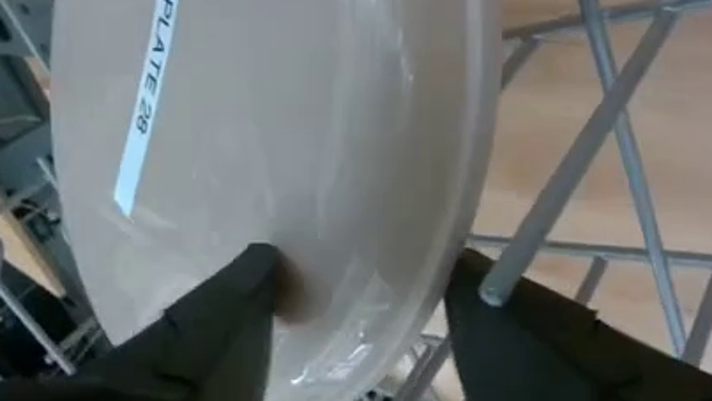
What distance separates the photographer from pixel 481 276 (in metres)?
0.091

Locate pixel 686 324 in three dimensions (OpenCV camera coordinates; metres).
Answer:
(0.133, 0.050, 0.245)

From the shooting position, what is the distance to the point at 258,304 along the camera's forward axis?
83 mm

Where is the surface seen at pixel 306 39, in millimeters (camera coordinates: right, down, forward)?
(-10, -31, 108)

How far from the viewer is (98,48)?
157 millimetres

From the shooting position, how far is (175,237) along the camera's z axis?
0.478ft

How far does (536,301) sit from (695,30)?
0.450 feet

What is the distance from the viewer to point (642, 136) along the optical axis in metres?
0.207

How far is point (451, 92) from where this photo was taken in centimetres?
9.0

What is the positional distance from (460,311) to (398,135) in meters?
0.030

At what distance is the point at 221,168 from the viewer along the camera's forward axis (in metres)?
0.131

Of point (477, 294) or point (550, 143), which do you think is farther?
point (550, 143)

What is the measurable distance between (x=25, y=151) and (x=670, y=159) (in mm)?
1997

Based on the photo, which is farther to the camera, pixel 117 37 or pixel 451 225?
pixel 117 37

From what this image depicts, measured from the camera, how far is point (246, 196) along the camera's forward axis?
12.6cm

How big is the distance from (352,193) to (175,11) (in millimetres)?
68

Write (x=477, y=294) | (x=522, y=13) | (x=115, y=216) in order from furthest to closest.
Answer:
(x=522, y=13), (x=115, y=216), (x=477, y=294)

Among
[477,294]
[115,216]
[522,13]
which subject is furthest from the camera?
[522,13]

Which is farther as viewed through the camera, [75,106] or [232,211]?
[75,106]

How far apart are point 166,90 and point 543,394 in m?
0.112

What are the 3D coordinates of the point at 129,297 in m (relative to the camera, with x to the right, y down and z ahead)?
(-0.064, 0.028, 0.159)

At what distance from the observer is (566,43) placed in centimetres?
20.1

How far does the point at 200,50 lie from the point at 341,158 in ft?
0.165
